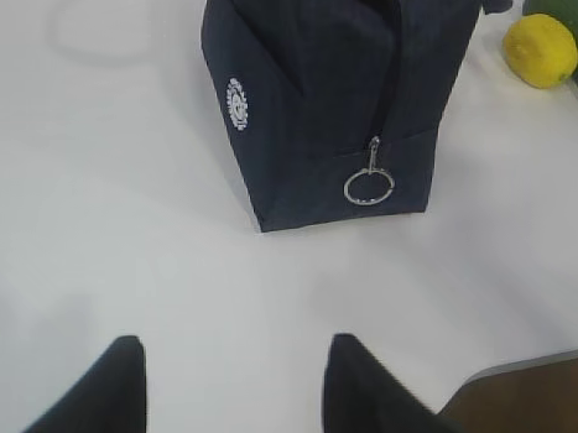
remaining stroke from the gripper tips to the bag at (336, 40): 21.7 cm
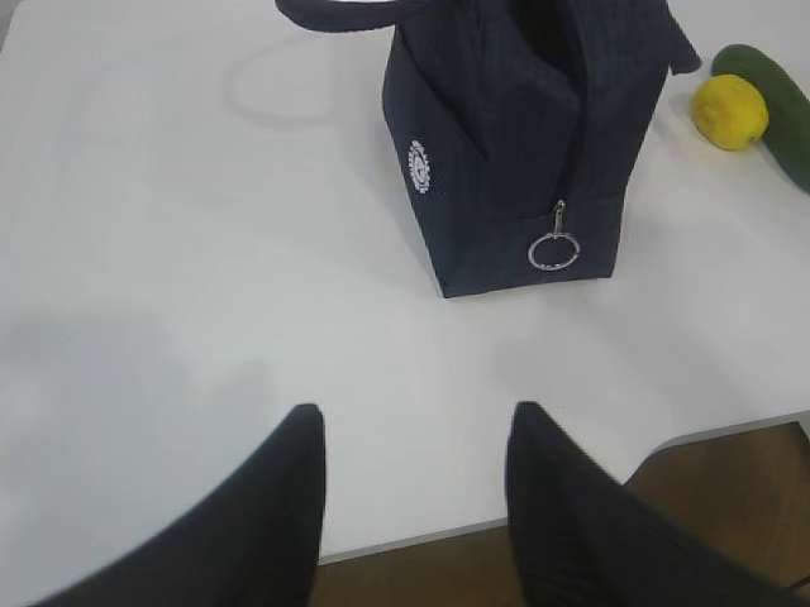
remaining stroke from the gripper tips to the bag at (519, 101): 21.6 cm
